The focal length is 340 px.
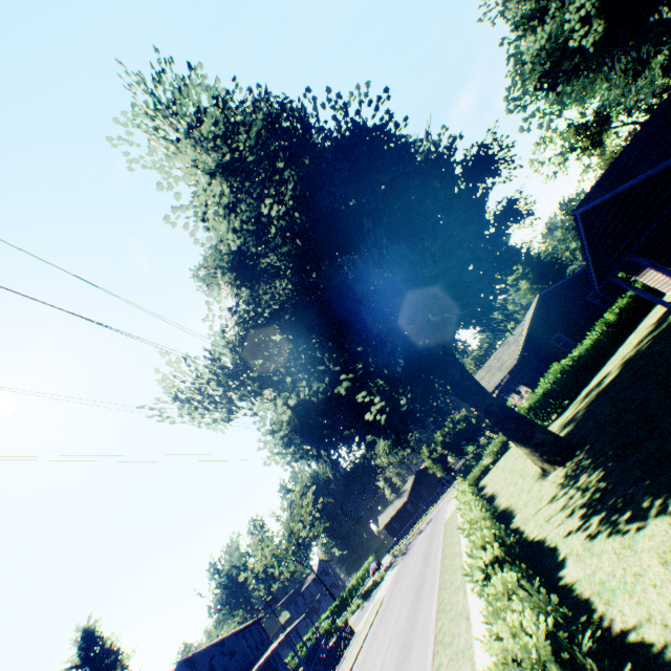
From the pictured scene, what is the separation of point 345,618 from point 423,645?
135 ft

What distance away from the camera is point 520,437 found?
53.7ft

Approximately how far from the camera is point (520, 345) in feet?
98.4

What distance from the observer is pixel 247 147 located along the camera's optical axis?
37.4 ft

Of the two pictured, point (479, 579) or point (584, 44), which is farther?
point (584, 44)

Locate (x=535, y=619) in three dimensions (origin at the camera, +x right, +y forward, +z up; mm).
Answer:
(3770, 6332, -5353)

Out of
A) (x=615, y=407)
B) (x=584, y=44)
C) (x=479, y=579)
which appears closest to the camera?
(x=479, y=579)

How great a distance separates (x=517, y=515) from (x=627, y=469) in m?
7.21

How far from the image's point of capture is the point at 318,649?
36.6 m

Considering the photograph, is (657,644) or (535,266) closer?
(657,644)

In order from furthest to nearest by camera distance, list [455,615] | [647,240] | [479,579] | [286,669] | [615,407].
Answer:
[286,669], [647,240], [615,407], [455,615], [479,579]

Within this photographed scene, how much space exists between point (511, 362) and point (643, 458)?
851 inches

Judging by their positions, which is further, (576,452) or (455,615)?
(576,452)

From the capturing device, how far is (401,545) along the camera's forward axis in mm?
59719

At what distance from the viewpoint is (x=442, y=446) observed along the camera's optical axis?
47938mm

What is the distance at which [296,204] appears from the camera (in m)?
11.6

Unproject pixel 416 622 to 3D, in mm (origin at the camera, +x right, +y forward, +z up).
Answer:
(4057, 16750, -14316)

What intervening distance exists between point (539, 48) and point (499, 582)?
27508 millimetres

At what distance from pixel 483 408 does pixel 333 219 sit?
481 inches

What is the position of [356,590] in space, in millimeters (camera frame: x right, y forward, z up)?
(4062, 63406, -48248)

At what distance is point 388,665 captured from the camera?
1552 centimetres

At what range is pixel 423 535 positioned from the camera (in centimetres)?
4278

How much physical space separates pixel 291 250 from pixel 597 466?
43.5ft
